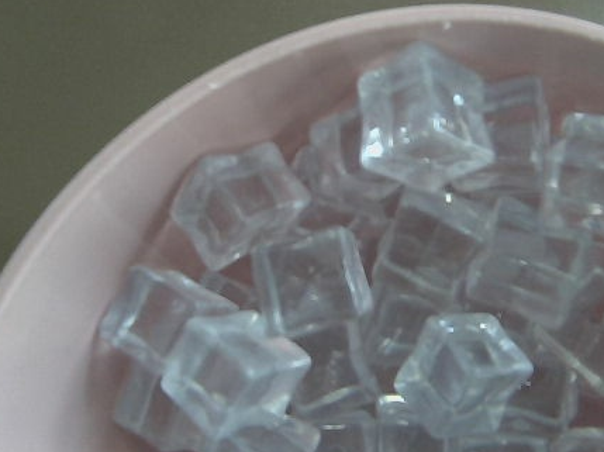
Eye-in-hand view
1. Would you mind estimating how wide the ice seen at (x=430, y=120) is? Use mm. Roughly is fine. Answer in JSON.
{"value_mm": 26}
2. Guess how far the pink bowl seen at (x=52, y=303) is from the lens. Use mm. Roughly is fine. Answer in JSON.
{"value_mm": 131}
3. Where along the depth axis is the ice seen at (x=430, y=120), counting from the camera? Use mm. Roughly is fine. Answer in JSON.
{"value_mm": 133}
